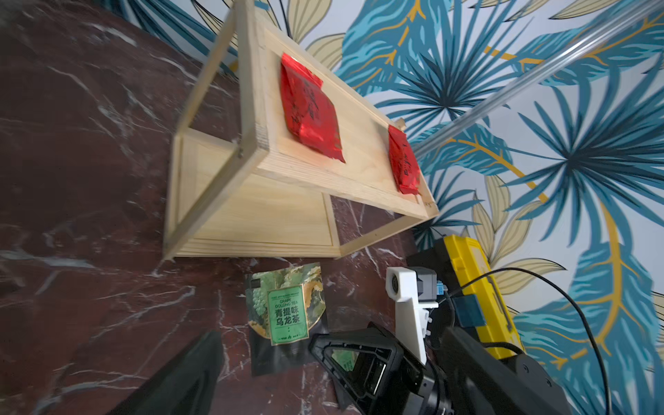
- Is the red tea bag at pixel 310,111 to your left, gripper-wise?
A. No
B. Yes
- B
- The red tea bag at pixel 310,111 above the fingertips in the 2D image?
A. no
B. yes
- B
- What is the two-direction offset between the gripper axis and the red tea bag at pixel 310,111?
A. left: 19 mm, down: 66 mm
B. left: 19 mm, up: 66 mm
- B
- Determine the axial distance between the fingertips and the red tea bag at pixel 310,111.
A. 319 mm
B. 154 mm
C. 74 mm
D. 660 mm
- B
